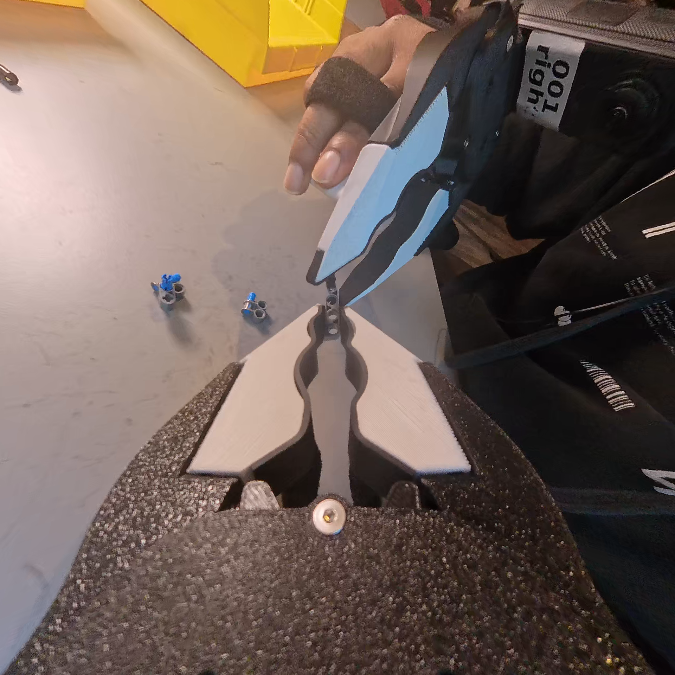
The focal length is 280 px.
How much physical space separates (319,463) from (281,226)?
19.4 cm

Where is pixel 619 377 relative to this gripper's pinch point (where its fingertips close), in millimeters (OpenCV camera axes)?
(176, 39, 25)

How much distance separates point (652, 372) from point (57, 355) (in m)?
0.32

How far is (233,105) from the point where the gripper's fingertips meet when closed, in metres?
0.29

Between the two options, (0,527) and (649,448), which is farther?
(649,448)

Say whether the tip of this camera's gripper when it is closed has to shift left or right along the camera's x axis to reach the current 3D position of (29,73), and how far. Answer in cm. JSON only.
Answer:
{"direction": "left", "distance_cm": 21.2}

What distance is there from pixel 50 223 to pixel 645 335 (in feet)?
1.17

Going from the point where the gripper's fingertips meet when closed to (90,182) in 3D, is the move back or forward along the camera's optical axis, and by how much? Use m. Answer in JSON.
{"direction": "forward", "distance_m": 0.028}

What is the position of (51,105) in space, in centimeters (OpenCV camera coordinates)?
(-19.5, -15.8, 19.3)

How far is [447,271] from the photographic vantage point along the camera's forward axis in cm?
39.7

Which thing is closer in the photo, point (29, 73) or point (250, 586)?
point (250, 586)

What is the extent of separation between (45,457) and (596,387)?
0.29 meters

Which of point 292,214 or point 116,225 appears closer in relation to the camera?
point 116,225

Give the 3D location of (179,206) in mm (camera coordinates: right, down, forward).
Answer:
(-115, -95, 206)

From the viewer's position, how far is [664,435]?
0.15 m

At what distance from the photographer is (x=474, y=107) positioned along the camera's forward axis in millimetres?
140

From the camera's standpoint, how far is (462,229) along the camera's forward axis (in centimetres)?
173.9

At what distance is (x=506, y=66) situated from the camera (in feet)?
0.47

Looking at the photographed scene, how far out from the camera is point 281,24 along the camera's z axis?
424 mm

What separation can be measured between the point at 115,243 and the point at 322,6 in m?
0.48

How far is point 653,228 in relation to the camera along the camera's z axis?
7.53 inches

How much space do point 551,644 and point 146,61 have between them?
1.399ft

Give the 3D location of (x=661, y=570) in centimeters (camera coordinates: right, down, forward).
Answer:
(16.3, 11.7, 14.2)

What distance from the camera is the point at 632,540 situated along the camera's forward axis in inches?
5.86

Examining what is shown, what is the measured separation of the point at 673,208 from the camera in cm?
18.9

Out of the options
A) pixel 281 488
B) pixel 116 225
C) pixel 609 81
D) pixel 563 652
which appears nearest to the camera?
pixel 563 652

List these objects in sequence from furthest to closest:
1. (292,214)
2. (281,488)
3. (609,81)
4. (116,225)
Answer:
(292,214), (116,225), (609,81), (281,488)
